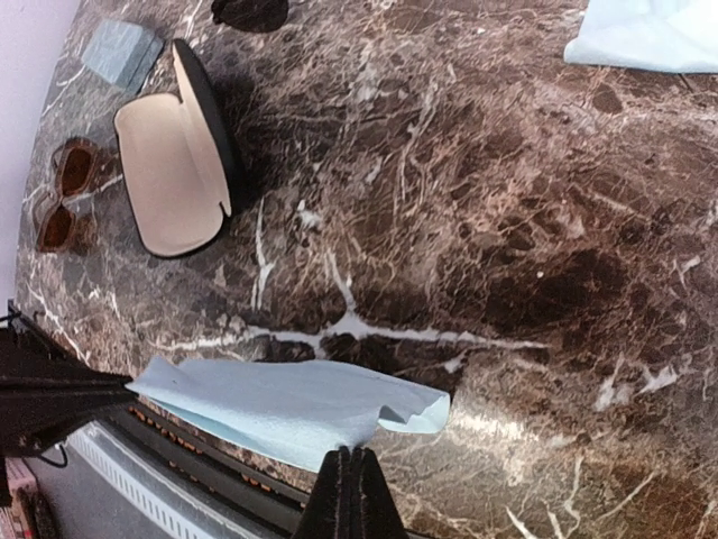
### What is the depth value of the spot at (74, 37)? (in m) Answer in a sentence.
The distance from the camera to the spot at (74, 37) is 0.489 metres.

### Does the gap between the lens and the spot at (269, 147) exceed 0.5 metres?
no

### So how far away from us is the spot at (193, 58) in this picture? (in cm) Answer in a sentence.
The depth of the spot at (193, 58) is 21.8 centimetres.

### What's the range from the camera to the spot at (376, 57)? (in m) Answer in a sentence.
The distance between the lens and the spot at (376, 57) is 0.206 metres.

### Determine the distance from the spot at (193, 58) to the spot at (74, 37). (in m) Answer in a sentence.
The distance separating the spot at (193, 58) and the spot at (74, 37) is roughly 0.557 metres.

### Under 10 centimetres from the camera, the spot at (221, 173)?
no

